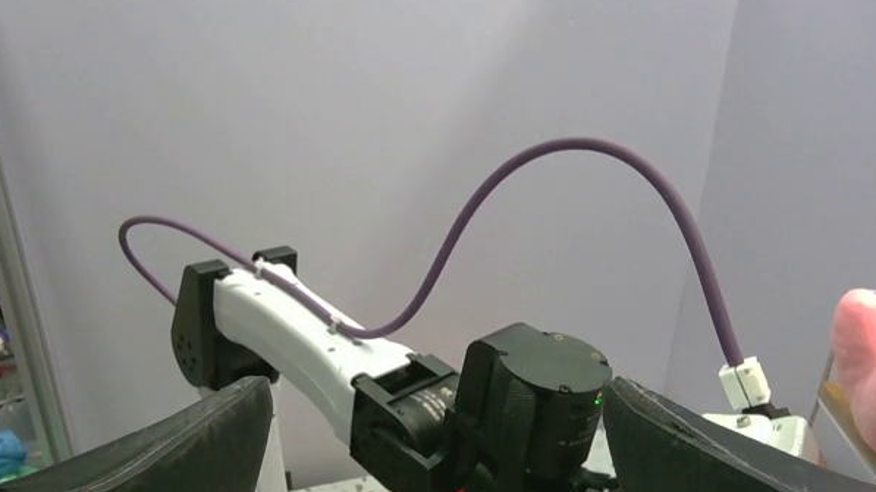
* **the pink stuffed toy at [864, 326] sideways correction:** right by 233mm
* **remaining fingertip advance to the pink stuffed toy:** 112mm
